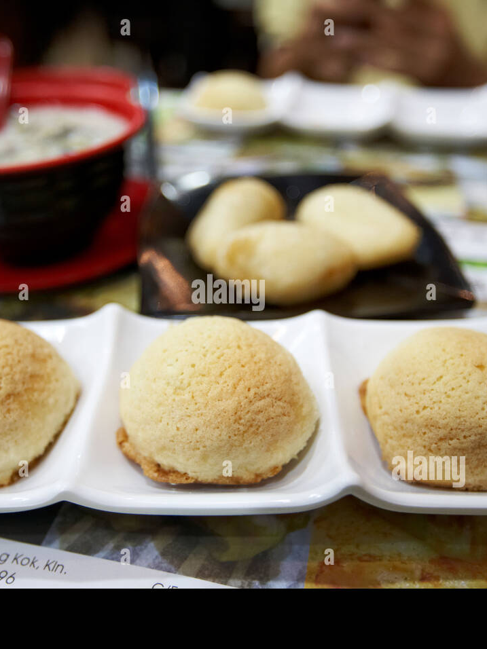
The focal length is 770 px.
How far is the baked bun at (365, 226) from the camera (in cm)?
39.6
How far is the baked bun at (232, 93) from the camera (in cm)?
59.6
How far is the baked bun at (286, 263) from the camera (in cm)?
36.0
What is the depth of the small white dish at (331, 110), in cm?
60.4
